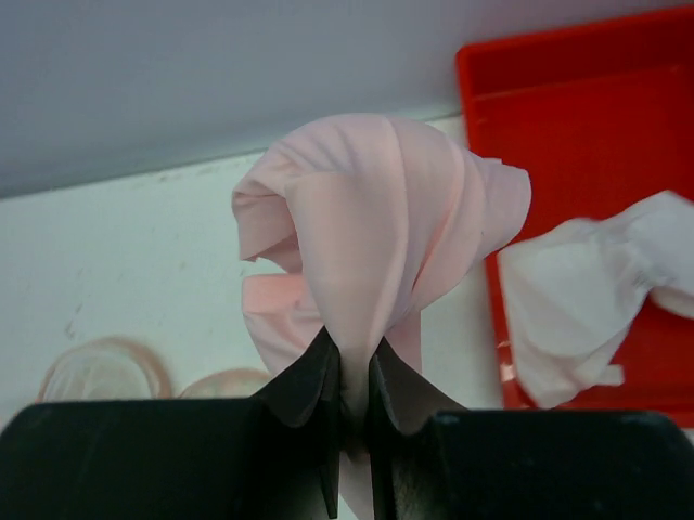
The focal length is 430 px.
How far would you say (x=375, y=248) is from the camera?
12.4cm

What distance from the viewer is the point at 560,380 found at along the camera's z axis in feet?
1.35

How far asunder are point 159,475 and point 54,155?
785 millimetres

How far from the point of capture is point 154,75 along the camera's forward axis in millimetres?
522

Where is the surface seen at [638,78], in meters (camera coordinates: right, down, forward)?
(0.362, -0.242, 0.540)

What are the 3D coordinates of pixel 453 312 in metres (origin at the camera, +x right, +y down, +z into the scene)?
(0.113, 0.053, 0.492)

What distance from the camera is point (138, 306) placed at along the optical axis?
22.71 inches

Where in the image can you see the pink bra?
(380, 217)

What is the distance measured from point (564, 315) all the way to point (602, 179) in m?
0.20

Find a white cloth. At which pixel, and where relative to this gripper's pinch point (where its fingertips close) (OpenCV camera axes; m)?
[586, 282], offset (0.230, -0.003, 0.271)

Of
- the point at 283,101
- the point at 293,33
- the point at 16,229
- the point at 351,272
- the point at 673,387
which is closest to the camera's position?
the point at 351,272

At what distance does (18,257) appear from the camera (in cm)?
64.9

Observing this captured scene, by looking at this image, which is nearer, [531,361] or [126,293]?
[531,361]

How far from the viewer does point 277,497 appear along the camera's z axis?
0.04 m

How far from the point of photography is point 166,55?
1.628ft

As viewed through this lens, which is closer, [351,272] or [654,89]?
[351,272]

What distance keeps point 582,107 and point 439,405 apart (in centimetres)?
62.5

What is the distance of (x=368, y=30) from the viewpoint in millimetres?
483

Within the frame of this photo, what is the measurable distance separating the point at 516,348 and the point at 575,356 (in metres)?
0.05

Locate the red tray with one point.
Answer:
[564, 65]
